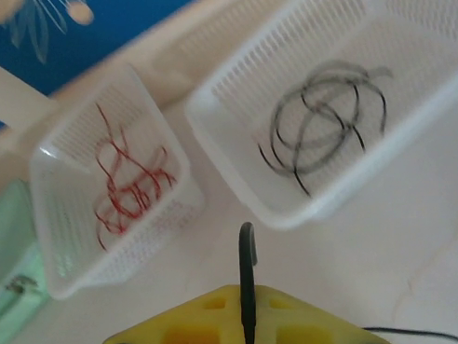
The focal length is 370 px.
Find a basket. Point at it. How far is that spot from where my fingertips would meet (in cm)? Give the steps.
Where the fingertips would meet: at (248, 304), depth ≈ 9.4 cm
Basket: at (68, 183), depth ≈ 68.3 cm
Ahead = object depth - fingertip depth = 68.3 - 9.4 = 58.9 cm
Right of the fingertips ≈ -32.9 cm
Down from the fingertips ≈ -1.5 cm
Total distance = √(ahead² + right² + down²) = √(58.9² + (-32.9)² + (-1.5)²) = 67.5 cm
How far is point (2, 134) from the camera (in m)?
0.76
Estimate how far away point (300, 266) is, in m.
0.44
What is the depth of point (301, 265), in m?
0.44
